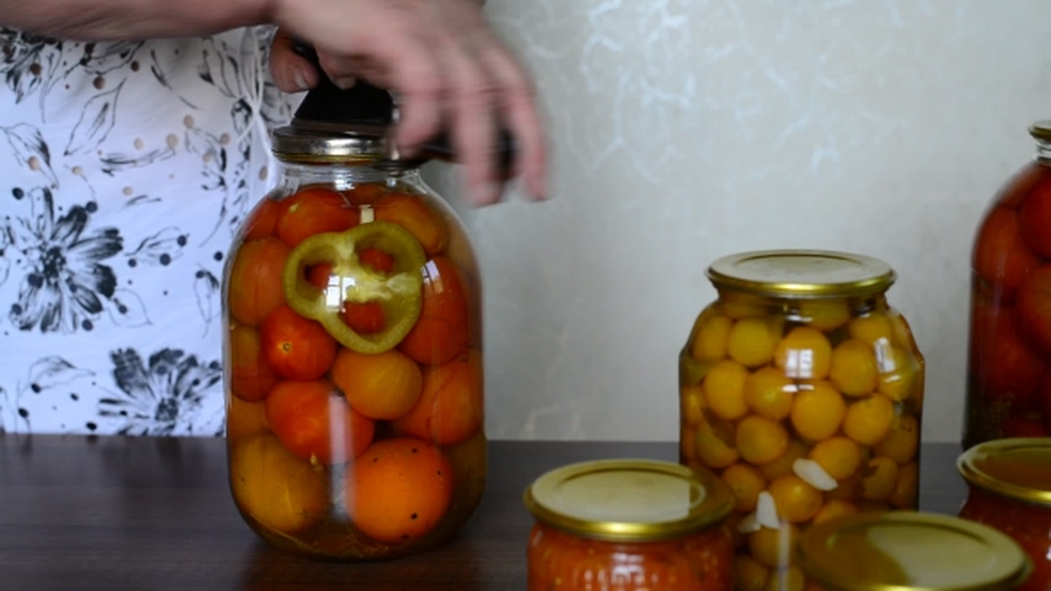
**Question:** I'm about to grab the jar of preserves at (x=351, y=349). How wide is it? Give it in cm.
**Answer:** 13.4 centimeters.

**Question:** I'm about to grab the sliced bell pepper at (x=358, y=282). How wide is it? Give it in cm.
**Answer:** 7.2 centimeters.

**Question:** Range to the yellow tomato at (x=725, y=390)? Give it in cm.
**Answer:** 95.1 centimeters.

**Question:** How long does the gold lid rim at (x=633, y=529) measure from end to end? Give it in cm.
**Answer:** 9.3 centimeters.

